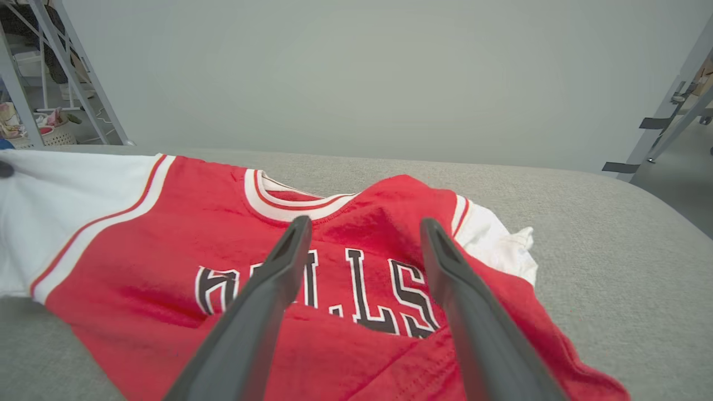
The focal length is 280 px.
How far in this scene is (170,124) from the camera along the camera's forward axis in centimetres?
67.2

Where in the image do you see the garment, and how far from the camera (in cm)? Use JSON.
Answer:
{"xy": [167, 234], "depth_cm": 21.5}

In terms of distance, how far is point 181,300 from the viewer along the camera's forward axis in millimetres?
173

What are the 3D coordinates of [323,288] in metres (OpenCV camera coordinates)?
(-0.021, 0.062, 0.188)

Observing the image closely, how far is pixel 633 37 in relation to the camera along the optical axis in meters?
0.399

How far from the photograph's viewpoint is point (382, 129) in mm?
571

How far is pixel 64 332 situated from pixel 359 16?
53.2 centimetres

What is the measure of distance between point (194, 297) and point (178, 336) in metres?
0.023

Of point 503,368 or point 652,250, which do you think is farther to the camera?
point 652,250

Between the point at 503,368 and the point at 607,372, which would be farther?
the point at 607,372

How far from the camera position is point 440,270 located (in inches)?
3.18

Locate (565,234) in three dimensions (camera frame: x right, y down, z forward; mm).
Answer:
(199, 33, 251)

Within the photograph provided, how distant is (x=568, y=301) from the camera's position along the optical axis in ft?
0.632

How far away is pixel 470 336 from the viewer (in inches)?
2.55

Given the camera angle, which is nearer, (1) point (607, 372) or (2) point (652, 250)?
(1) point (607, 372)

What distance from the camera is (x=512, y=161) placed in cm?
55.8

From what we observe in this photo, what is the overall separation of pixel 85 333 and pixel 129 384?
0.052 m

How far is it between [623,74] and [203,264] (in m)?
0.658
